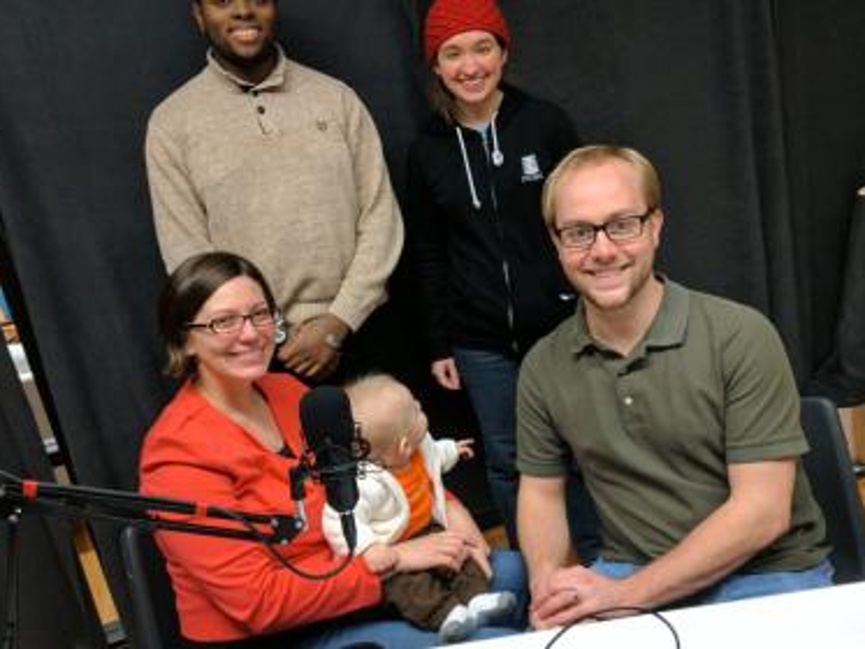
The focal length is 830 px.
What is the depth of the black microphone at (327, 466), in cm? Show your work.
Opposite edges: (320, 386), (351, 547)
Actual span across the line of sight: about 17.4 cm
Apparent span = sqrt((351 - 320)^2 + (547 - 386)^2) = 164 px
Distance from the camera = focal length * actual span / apparent span = 830 * 17.4 / 164 = 88.1 cm
